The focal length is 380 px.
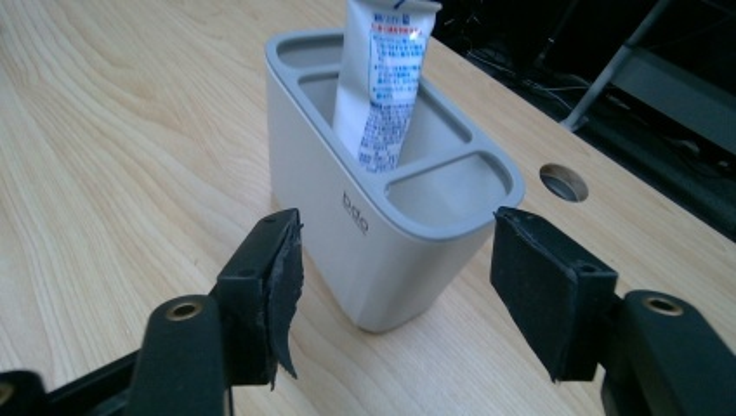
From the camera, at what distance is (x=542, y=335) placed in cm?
7.7

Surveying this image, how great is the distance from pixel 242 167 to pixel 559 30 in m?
2.026

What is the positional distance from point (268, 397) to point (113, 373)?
0.159m

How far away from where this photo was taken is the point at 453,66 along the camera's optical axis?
1.511 feet

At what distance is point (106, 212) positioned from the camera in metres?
0.248

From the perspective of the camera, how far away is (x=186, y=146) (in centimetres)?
29.6

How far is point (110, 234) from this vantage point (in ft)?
0.782

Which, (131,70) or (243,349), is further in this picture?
(131,70)

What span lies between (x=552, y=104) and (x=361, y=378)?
1912 mm

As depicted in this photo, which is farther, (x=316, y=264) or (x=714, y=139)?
(x=714, y=139)

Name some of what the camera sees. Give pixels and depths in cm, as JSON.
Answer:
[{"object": "tube", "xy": [382, 78], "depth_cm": 18.5}]

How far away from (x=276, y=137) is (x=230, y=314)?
0.555 feet

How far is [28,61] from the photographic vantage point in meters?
0.320

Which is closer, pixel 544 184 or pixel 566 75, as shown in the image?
pixel 544 184

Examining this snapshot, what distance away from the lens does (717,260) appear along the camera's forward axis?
0.338 metres

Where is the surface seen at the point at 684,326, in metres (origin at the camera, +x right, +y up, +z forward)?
(0.049, -0.018, 0.058)

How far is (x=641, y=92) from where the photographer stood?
1.424m

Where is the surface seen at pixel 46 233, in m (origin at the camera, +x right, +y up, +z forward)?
(-0.198, -0.016, 0.231)
